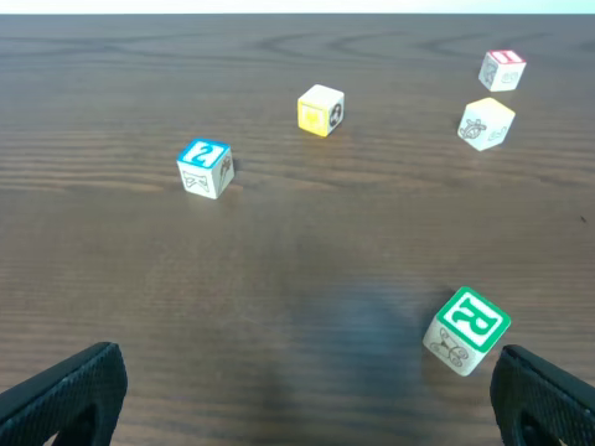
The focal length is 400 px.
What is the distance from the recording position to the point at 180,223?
0.29 metres

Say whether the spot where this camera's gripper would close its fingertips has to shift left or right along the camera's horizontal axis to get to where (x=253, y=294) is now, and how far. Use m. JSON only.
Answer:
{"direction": "left", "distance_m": 0.028}

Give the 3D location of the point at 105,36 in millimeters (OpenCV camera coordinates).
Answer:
(-236, -230, 498)

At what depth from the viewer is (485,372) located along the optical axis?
21.7 cm

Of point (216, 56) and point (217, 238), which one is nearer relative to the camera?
point (217, 238)

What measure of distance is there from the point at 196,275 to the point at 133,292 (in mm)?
40

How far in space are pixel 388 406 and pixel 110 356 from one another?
0.16 metres

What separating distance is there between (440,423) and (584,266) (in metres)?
0.15

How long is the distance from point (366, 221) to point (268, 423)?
15.1 cm

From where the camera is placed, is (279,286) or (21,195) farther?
(21,195)

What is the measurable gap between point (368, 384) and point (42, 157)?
0.32m

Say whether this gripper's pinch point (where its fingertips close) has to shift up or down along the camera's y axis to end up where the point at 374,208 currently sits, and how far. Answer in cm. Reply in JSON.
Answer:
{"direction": "up", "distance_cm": 4.5}

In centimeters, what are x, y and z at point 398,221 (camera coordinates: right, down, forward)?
(7.3, -0.1, 29.1)

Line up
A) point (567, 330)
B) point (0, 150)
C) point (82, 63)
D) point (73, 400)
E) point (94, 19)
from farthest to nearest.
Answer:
point (94, 19) > point (82, 63) > point (0, 150) > point (567, 330) > point (73, 400)

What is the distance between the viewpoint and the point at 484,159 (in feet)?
1.11

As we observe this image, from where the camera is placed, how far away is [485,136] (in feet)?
1.10

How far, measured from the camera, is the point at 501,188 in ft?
1.03

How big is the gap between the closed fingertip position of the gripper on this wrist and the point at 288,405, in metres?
0.13

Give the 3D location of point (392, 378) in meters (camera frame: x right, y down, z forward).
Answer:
(0.051, 0.084, 0.215)

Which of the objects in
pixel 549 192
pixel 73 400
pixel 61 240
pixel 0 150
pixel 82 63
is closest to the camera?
pixel 73 400

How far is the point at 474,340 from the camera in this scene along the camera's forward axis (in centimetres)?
19.7

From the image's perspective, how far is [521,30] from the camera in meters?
0.51

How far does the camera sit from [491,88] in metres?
0.41

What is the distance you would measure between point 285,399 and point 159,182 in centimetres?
19.6

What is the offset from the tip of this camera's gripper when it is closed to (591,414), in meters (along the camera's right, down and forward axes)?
(0.046, -0.003, -0.033)

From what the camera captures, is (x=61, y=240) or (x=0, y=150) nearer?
(x=61, y=240)

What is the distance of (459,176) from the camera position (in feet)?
1.06
